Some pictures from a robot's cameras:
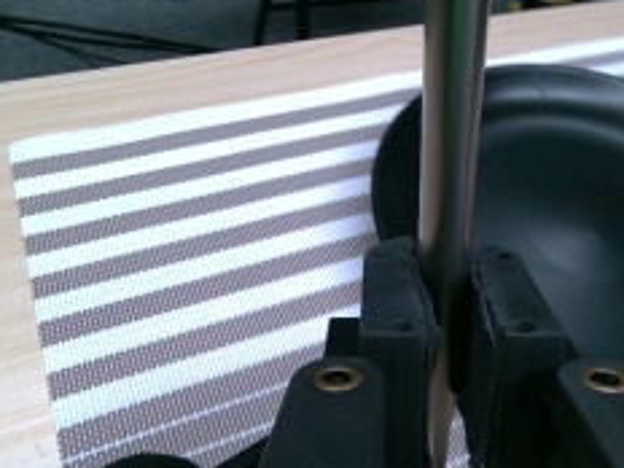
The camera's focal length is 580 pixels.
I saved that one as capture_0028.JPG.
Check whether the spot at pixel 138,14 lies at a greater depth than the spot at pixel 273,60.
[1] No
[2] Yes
[2]
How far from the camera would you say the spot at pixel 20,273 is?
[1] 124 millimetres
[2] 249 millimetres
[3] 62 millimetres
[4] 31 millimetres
[2]
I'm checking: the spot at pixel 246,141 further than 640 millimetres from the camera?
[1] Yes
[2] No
[2]
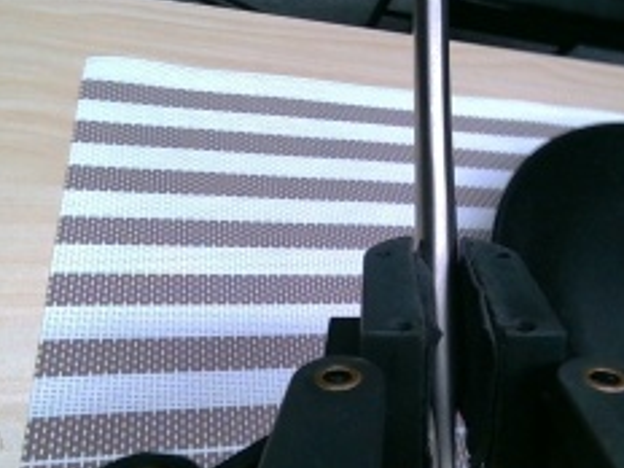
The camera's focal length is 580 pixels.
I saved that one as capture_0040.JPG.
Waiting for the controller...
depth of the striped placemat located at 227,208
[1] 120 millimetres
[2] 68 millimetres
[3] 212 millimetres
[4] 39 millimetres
[3]
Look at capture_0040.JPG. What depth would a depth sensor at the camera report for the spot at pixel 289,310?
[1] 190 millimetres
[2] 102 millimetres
[1]
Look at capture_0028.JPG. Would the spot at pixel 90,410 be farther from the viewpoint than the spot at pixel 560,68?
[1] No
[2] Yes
[1]
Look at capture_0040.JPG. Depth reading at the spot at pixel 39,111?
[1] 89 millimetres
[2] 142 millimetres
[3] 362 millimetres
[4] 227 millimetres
[4]
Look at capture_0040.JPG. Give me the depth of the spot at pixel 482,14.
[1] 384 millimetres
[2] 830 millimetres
[2]
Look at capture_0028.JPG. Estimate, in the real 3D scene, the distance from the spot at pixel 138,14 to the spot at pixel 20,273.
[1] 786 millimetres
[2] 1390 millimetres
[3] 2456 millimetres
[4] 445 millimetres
[2]
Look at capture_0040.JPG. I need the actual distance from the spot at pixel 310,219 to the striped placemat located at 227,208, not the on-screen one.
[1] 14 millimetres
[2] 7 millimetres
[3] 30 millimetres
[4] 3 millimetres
[3]
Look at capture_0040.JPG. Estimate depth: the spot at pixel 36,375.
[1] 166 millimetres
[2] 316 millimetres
[1]
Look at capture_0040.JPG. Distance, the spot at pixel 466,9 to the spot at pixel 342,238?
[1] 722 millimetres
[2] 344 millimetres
[1]
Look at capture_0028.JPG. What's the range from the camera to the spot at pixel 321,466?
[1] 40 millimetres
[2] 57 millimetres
[2]
